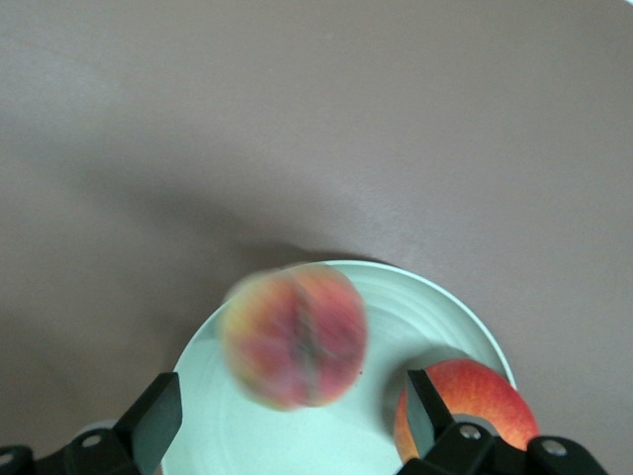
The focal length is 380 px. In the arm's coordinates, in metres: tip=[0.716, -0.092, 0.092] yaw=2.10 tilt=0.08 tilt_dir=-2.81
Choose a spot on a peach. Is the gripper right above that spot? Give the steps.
Peach: at (293, 327)
Where the gripper would land: (296, 352)
Error right in the image ≈ -0.001 m
Error up in the image ≈ 0.014 m
Image right, in the arm's axes = (cos(yaw), sin(yaw)) = (cos(2.10), sin(2.10)) = (-0.505, 0.863)
Image up, in the arm's axes = (-sin(yaw), cos(yaw)) = (-0.863, -0.505)
Move = error right · image right + error up · image up = -0.001 · (-0.505, 0.863) + 0.014 · (-0.863, -0.505) = (-0.012, -0.008) m
New position = tip + move = (0.716, -0.092) + (-0.012, -0.008) = (0.704, -0.100) m
Length of the move = √((-0.012)² + (-0.008)²) = 0.014 m
Lined up (within 0.02 m)? 0.014 < 0.02, so yes
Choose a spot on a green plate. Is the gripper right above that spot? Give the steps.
Green plate: at (420, 327)
Where the gripper would land: (296, 352)
Error right in the image ≈ 0.081 m
Error up in the image ≈ -0.002 m
Image right, in the arm's axes = (cos(yaw), sin(yaw)) = (cos(2.10), sin(2.10)) = (-0.505, 0.863)
Image up, in the arm's axes = (-sin(yaw), cos(yaw)) = (-0.863, -0.505)
Move = error right · image right + error up · image up = 0.081 · (-0.505, 0.863) + (-0.002) · (-0.863, -0.505) = (-0.039, 0.071) m
New position = tip + move = (0.716, -0.092) + (-0.039, 0.071) = (0.677, -0.021) m
Length of the move = √((-0.039)² + 0.071²) = 0.081 m
Lined up (within 0.02 m)? 0.081 ≥ 0.02, so no
